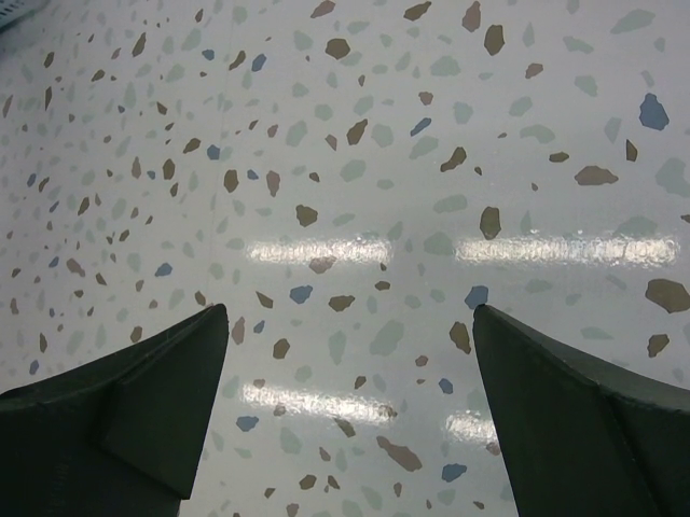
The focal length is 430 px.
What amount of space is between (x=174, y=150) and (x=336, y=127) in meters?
0.156

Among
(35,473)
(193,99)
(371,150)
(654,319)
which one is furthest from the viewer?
(193,99)

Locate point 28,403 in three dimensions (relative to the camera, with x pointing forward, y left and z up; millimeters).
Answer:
(64, 50, -21)

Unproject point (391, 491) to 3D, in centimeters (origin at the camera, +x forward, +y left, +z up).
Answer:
(26.0, -2.4, -14.0)

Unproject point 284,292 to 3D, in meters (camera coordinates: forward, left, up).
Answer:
(0.307, 0.050, -0.020)

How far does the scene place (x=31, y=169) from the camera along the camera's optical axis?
0.447 meters

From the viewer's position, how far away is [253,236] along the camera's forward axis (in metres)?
0.322

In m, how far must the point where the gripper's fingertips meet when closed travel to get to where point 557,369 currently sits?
0.075

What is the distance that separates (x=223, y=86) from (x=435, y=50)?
0.583ft

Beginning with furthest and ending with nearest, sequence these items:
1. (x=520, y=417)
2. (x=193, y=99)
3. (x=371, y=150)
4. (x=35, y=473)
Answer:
(x=193, y=99) → (x=371, y=150) → (x=520, y=417) → (x=35, y=473)

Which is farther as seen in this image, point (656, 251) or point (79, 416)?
point (656, 251)

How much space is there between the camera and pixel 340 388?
0.281 m

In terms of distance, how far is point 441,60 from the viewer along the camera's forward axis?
0.280 meters

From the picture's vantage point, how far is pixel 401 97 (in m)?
0.288

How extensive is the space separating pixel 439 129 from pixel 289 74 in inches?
5.19

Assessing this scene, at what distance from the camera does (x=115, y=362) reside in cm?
9.3

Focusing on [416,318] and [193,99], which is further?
[193,99]

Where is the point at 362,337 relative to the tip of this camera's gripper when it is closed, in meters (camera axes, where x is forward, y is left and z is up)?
(0.130, -0.007, -0.030)

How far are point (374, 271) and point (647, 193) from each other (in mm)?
160

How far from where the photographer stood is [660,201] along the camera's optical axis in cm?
22.2

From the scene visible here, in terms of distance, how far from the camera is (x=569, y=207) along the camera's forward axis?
0.239m

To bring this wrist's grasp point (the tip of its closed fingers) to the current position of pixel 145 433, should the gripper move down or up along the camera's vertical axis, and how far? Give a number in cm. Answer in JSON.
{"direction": "down", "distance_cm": 1.8}

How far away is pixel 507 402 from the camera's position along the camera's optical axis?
11.8 centimetres

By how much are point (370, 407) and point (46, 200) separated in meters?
0.395

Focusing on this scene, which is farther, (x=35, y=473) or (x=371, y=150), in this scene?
(x=371, y=150)

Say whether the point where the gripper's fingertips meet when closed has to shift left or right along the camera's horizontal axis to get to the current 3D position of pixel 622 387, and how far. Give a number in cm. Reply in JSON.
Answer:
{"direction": "right", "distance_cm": 5.1}

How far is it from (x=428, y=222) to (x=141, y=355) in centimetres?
20.5
